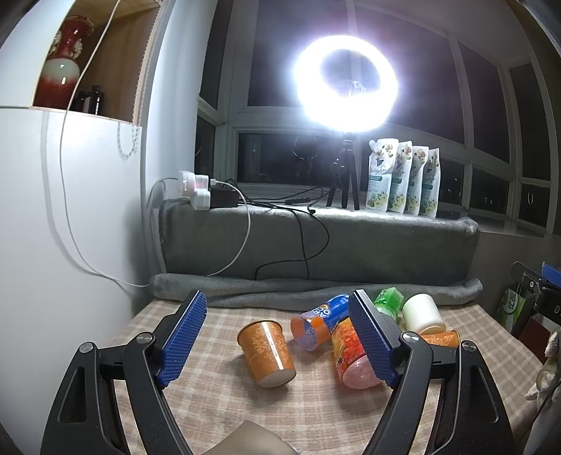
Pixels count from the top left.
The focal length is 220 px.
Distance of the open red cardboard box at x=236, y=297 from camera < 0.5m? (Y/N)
I can't find the open red cardboard box in this picture.

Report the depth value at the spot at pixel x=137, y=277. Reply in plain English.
The depth is 0.436m.

